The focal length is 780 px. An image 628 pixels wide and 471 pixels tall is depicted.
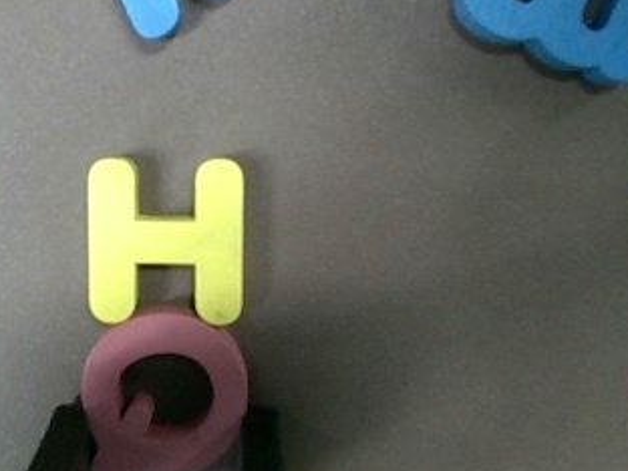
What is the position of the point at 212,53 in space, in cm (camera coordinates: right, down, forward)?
(-2.0, -3.5, 14.8)

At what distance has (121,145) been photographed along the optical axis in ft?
0.490

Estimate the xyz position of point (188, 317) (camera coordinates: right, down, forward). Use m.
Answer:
(-0.023, 0.015, 0.144)

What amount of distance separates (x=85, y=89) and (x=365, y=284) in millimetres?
67

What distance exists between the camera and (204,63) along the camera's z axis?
0.487ft

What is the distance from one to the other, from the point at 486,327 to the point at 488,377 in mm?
10

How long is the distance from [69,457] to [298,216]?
62 millimetres

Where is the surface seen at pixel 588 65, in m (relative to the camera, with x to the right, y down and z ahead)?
(0.050, -0.031, 0.148)

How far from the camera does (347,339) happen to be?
0.159 m

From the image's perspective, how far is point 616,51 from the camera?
14.8 centimetres

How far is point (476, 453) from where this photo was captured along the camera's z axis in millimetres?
164

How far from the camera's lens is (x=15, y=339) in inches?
6.02

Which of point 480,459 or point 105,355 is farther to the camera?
point 480,459

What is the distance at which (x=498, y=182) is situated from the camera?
0.514ft

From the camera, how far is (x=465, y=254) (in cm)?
15.8

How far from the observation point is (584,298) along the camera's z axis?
16.1 cm

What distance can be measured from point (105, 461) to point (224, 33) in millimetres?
85

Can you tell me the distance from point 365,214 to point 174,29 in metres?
0.051

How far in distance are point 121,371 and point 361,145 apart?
6.3cm
